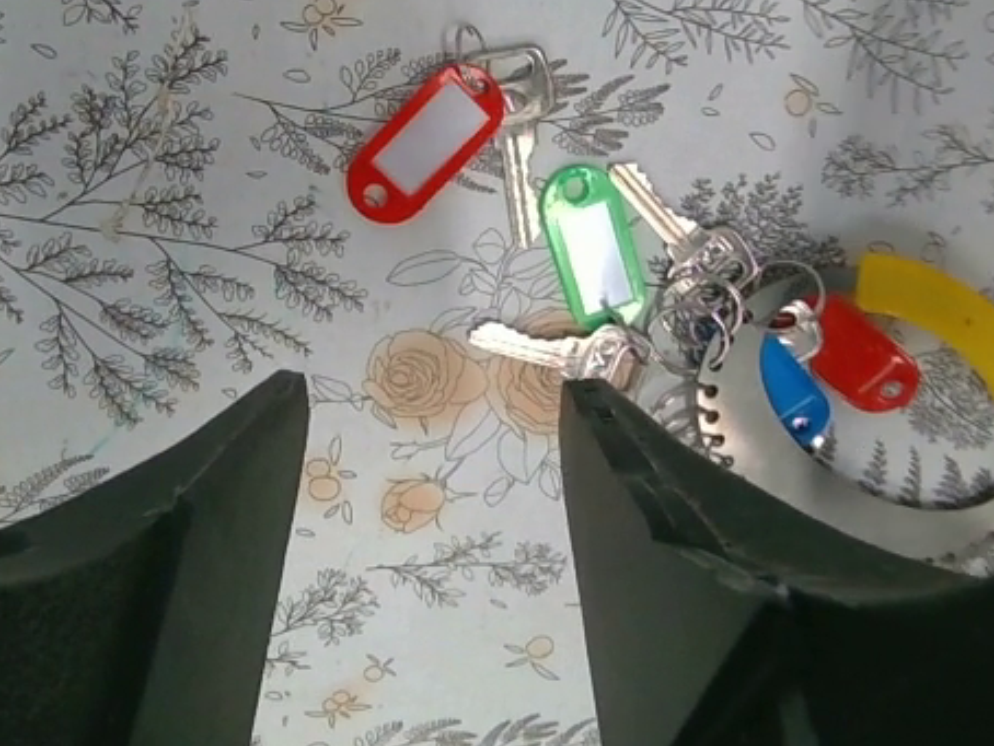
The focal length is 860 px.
Query: Is the gripper to the left or right of the green-tagged key in the image?
Result: left
Query: Gripper fingertips to the red tag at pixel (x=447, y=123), straight line: at most 60 mm? Reply YES or NO.
Result: NO
